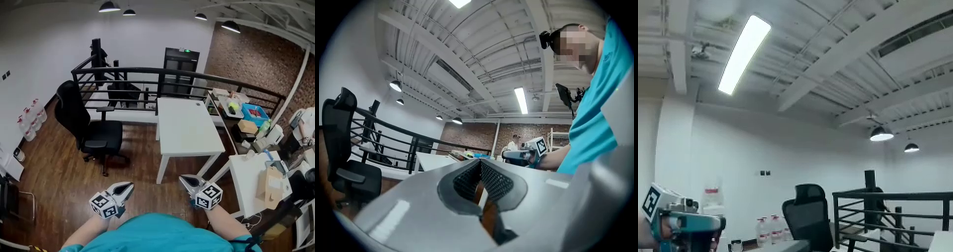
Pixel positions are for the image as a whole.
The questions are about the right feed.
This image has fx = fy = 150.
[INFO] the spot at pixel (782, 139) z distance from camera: 3.5 m
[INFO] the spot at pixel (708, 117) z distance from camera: 3.0 m
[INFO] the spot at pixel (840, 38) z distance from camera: 2.3 m
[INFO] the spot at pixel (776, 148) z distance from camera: 3.4 m
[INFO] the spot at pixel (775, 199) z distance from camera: 3.0 m
